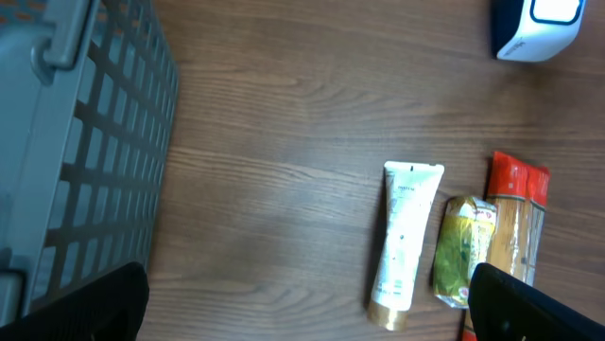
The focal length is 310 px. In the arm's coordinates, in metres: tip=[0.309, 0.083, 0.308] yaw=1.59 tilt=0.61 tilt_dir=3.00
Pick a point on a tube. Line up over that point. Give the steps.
Tube: pixel (412, 178)
Going straight down, the gripper lands at: (276, 230)
Offset right in the picture ≈ 0.172 m
Offset up in the picture ≈ 0.069 m
Picture right, in the arm's axes = (cos(yaw), sin(yaw)) = (cos(1.59), sin(1.59)) = (-0.019, 1.000)
Picture up, in the arm's axes = (-sin(yaw), cos(yaw)) = (-1.000, -0.019)
Move = offset right × picture right + offset up × picture up = 0.172 × (-0.019, 1.000) + 0.069 × (-1.000, -0.019) = (-0.072, 0.171) m
New position = tip + move = (0.309, 0.083) + (-0.072, 0.171) = (0.237, 0.254) m
Distance to move = √((-0.072)² + 0.171²) = 0.186 m
Lined up to begin with (within 0.02 m)? 0.186 ≥ 0.02, so no
